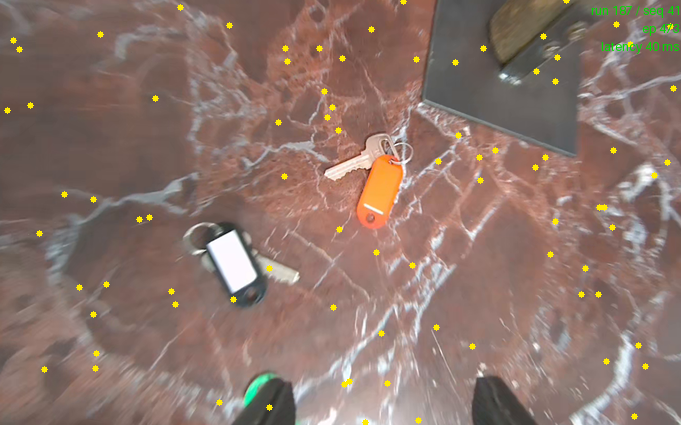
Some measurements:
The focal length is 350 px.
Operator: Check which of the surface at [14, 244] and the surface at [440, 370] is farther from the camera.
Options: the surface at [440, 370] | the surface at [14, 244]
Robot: the surface at [440, 370]
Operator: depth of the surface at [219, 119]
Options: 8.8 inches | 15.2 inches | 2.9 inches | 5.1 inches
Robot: 8.8 inches
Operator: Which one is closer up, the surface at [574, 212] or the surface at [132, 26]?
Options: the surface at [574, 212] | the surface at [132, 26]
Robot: the surface at [132, 26]
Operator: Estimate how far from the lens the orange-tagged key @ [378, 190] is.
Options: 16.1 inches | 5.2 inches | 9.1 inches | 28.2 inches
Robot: 9.1 inches
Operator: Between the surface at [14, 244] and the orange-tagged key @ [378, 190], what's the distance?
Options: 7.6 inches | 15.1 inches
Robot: 7.6 inches
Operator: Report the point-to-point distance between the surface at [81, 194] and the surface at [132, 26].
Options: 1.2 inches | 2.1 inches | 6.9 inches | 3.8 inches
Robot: 3.8 inches
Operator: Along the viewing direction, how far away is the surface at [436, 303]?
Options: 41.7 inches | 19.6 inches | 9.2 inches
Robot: 9.2 inches
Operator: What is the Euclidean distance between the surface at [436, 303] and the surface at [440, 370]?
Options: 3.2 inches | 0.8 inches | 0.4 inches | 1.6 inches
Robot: 1.6 inches
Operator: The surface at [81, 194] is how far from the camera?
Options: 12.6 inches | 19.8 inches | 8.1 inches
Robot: 8.1 inches
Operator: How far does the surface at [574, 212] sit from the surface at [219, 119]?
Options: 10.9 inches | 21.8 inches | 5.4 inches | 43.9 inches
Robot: 10.9 inches
